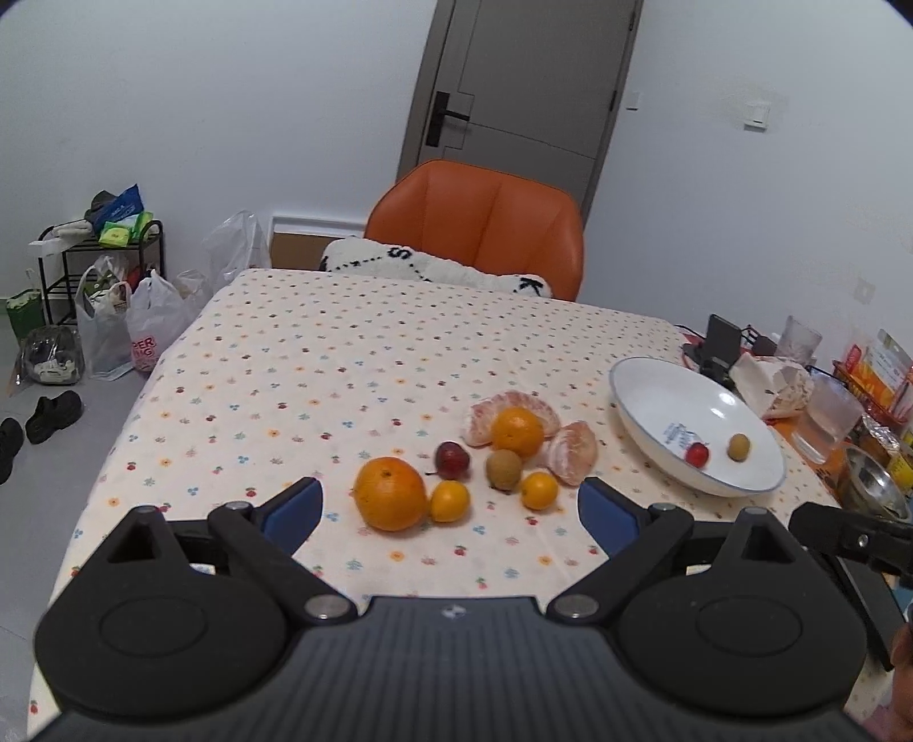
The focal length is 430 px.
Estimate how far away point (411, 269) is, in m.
0.806
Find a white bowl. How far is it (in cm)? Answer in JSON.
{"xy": [670, 408], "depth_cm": 41.0}
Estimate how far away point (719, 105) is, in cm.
96.9
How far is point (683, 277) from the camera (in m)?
1.226
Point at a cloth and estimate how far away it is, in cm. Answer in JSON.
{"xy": [353, 256], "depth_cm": 81.2}
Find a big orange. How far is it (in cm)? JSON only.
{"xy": [388, 490], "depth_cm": 21.9}
